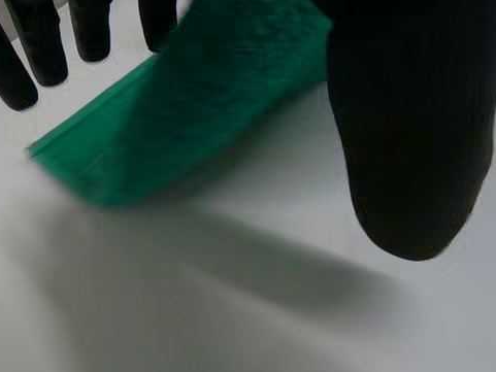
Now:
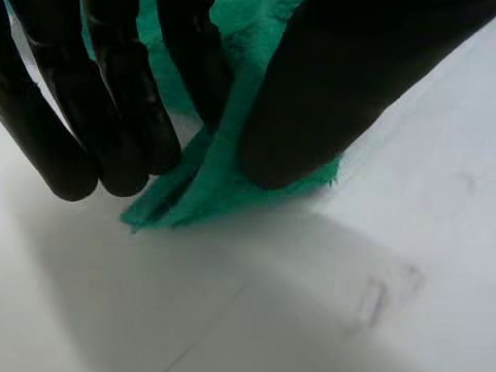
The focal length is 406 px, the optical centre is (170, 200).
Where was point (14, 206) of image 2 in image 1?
out of view
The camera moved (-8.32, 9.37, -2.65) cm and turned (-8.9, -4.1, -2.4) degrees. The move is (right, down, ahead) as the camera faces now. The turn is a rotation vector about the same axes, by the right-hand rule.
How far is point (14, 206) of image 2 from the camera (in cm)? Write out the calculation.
Same point in image 1: out of view, so can't triangulate
Estimated depth ≈ 19.8 cm
